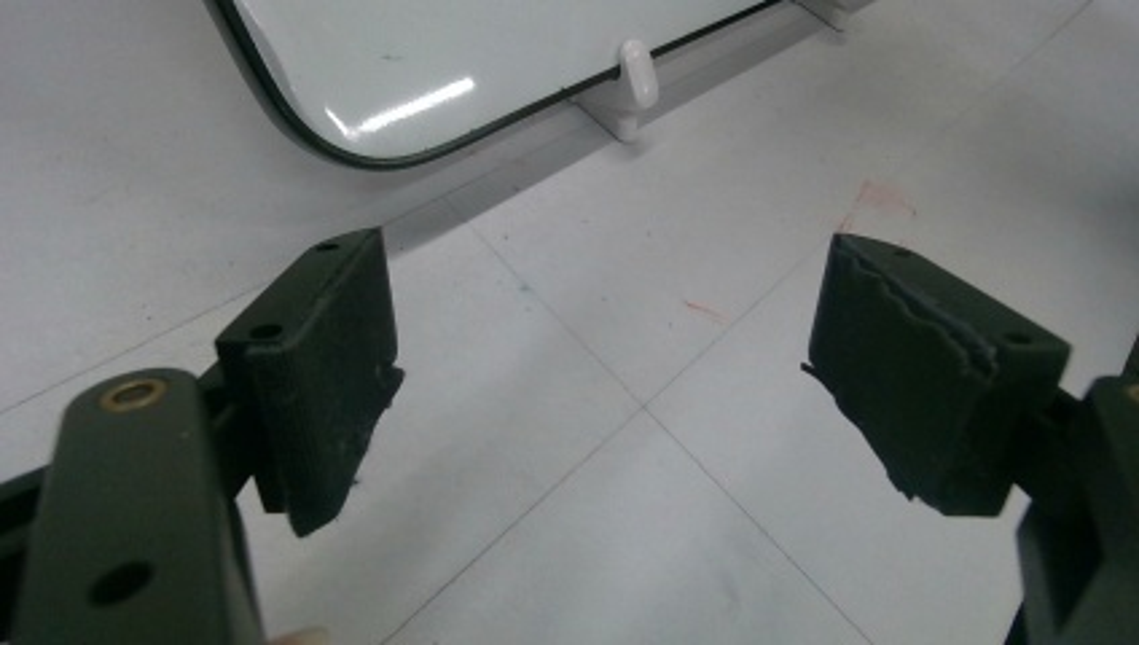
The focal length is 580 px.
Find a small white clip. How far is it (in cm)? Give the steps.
Pixel: (613, 100)
Edge pixels: (603, 123), (651, 65)
Apparent span = sqrt((651 - 603)^2 + (123 - 65)^2) = 75 px
Actual span ≈ 2.7 cm
Distance from the camera = focal length * actual span / apparent span = 580 * 2.7 / 75 = 20.9 cm
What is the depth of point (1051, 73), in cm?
33.8
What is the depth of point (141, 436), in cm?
6.3
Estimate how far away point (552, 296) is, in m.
0.176
